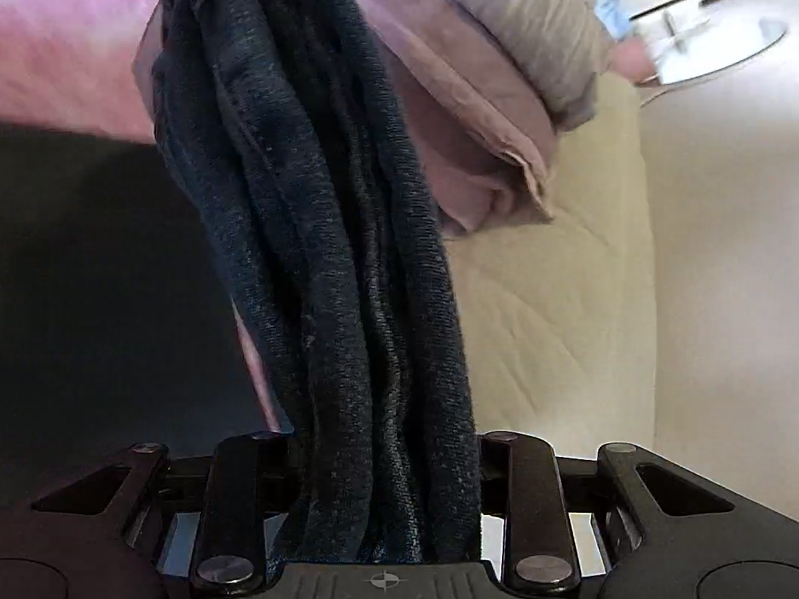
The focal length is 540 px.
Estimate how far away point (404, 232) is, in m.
0.096
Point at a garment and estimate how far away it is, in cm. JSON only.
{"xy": [282, 136], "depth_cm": 9.3}
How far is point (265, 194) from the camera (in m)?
0.097
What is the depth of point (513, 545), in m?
0.062
